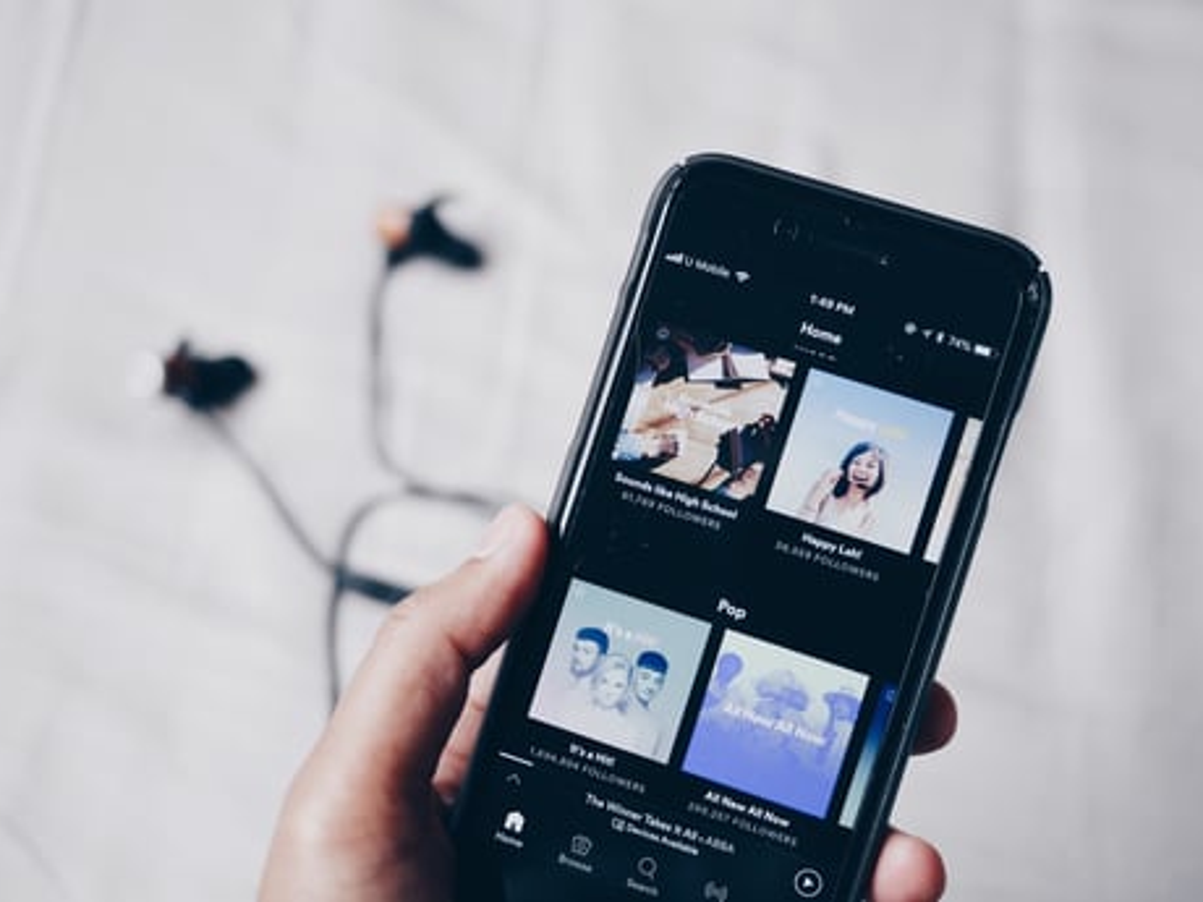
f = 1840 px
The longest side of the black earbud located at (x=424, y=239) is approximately 2.8 cm.
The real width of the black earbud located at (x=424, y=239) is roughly 1.6 cm.
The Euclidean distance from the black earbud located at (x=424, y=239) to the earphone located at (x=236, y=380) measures 6.0 cm.
